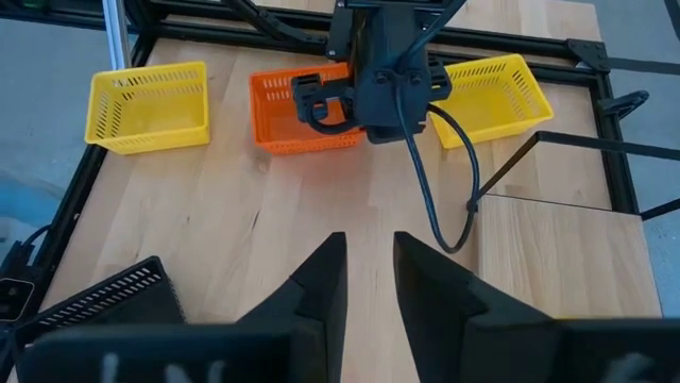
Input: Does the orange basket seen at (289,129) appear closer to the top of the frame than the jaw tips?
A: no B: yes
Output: B
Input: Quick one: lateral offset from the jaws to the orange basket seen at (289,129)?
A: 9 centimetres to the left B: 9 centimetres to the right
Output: A
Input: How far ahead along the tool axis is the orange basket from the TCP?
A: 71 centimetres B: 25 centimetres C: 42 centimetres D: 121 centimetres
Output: C
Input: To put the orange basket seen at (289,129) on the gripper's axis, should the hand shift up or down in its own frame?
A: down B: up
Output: A
